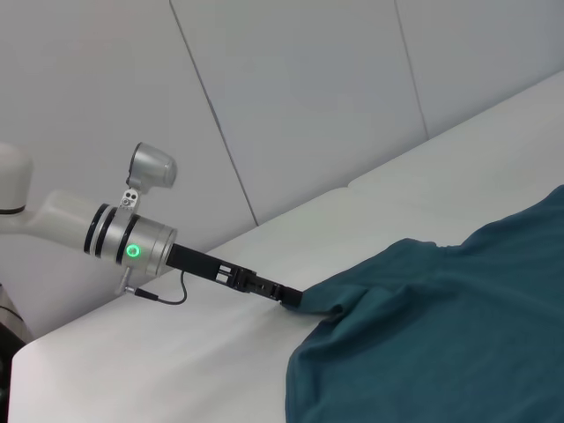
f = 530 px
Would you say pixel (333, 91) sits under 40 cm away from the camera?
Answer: Nope.
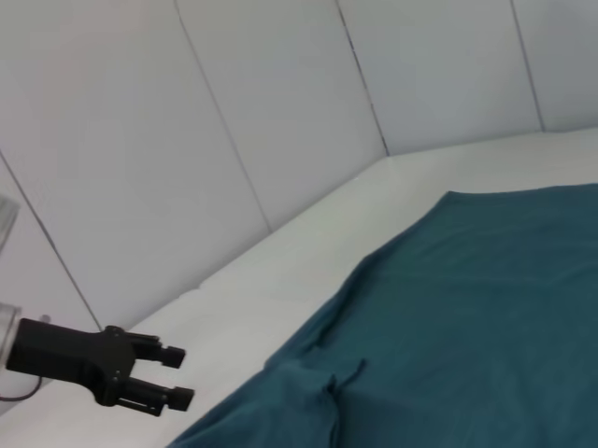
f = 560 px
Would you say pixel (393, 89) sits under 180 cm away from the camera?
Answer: Yep.
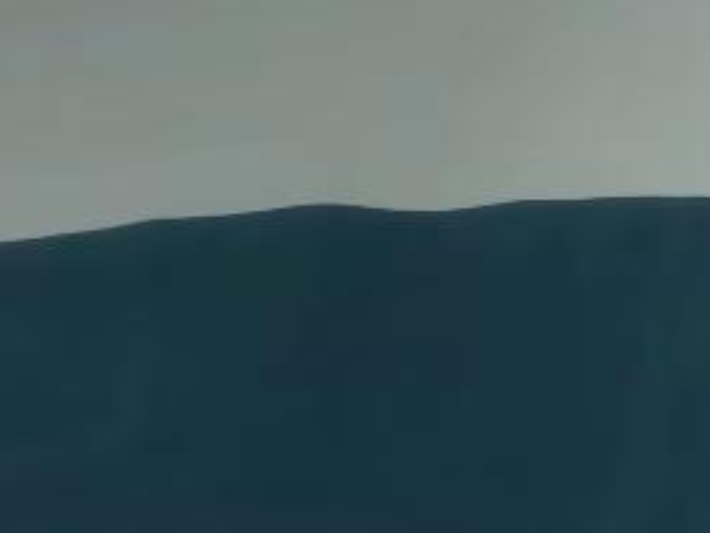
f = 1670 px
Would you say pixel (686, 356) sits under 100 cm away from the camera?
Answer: Yep.
